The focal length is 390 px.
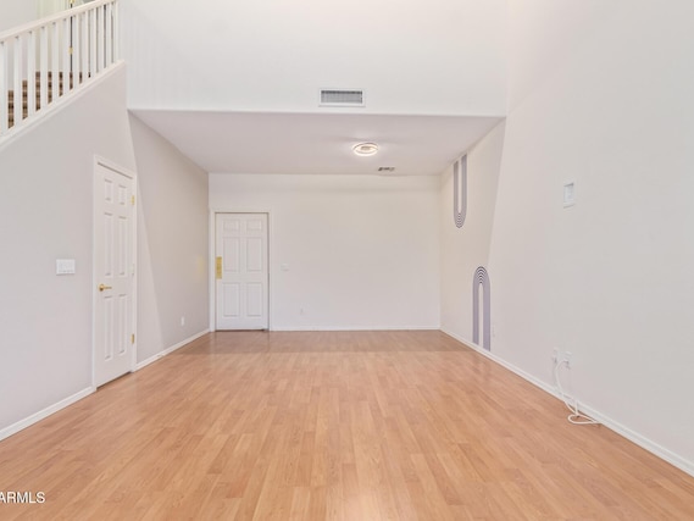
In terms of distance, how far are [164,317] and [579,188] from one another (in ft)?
15.2

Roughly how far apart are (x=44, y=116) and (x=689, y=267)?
421 centimetres

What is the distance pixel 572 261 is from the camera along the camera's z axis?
305 centimetres

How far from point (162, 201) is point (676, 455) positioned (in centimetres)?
523

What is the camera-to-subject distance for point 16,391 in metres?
2.58

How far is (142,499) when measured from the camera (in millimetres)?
1843

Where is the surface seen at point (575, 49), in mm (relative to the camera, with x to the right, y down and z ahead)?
(1776, -1643, 3039)

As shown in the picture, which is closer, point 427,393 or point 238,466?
point 238,466

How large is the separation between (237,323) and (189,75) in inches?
160

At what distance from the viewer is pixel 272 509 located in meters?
1.76

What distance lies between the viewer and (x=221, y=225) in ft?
22.1

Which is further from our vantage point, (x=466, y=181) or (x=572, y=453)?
(x=466, y=181)

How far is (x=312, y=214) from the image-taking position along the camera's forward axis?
22.0ft

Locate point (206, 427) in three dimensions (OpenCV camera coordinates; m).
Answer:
(-0.96, 1.14, 2.67)

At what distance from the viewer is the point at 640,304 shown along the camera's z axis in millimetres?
2384

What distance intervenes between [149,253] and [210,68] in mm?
2119

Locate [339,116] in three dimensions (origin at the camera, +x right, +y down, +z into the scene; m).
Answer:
(-0.08, -1.52, 4.14)

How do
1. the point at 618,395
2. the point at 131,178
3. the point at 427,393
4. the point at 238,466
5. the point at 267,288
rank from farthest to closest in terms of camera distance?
the point at 267,288
the point at 131,178
the point at 427,393
the point at 618,395
the point at 238,466

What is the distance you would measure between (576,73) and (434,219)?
3813mm

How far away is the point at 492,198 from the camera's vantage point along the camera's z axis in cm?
455

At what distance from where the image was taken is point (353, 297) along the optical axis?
6722mm

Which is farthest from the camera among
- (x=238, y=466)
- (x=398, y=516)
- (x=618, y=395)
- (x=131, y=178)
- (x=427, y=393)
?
(x=131, y=178)

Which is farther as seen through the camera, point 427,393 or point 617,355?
point 427,393
